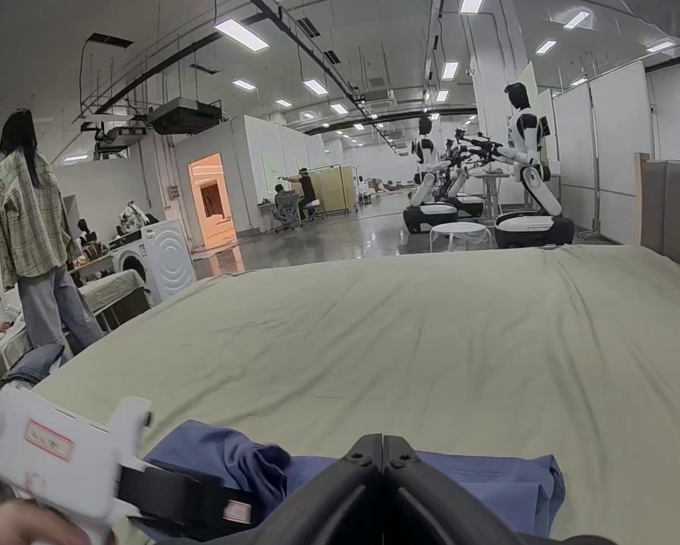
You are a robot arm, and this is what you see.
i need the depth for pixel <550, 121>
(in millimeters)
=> About 3245 millimeters.
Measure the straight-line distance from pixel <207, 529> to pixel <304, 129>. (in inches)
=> About 366.1 inches.
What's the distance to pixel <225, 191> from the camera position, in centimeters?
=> About 756.0 centimeters.
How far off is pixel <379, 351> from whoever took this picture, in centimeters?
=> About 47.8 centimeters.
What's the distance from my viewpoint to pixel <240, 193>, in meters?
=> About 7.455 meters.
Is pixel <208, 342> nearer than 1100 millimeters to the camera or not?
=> Yes.
